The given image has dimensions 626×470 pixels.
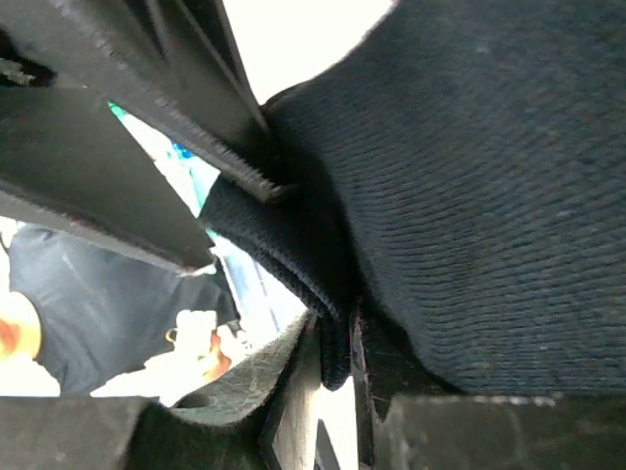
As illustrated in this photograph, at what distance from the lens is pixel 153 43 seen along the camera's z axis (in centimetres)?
10.8

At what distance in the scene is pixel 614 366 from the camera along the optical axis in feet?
0.202

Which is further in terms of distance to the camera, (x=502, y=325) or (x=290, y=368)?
(x=290, y=368)

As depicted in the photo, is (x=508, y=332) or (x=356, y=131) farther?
(x=356, y=131)

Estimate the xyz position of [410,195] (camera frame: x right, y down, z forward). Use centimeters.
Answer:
(1.9, -0.8, 9.2)

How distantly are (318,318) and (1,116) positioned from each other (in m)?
0.096

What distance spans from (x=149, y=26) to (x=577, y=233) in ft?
0.310

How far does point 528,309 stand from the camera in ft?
0.242

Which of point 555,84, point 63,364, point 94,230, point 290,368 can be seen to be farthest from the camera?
point 63,364

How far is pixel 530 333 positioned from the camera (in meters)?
0.074

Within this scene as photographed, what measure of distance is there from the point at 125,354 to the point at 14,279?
1.066ft

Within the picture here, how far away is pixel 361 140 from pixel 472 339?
4.5 centimetres

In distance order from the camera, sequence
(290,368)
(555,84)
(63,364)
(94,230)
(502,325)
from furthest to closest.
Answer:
(63,364) > (94,230) > (290,368) > (502,325) > (555,84)

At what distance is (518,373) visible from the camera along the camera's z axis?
7.8cm

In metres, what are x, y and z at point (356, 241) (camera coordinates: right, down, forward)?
(0.011, 0.002, 0.119)

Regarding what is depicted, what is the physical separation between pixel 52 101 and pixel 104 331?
1257mm

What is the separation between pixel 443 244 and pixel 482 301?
13mm

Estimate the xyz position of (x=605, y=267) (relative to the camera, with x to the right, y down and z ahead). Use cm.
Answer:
(3.8, 0.4, 6.0)

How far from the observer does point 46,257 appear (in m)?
1.257

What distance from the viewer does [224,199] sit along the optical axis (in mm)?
128

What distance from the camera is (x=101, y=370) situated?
129.1 centimetres

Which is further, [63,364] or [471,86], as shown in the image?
[63,364]

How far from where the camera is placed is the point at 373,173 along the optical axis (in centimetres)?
9.9
